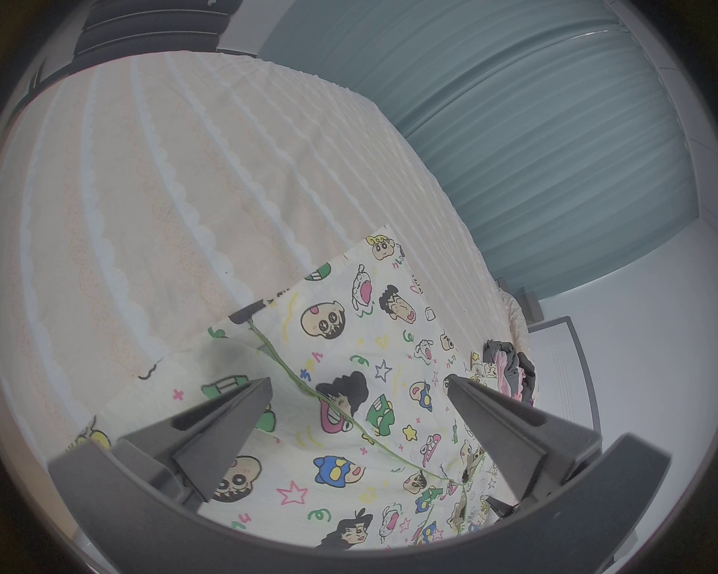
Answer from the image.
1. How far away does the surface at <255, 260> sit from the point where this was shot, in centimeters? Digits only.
16.3
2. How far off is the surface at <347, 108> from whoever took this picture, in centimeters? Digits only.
51.3
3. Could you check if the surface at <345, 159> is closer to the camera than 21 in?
yep
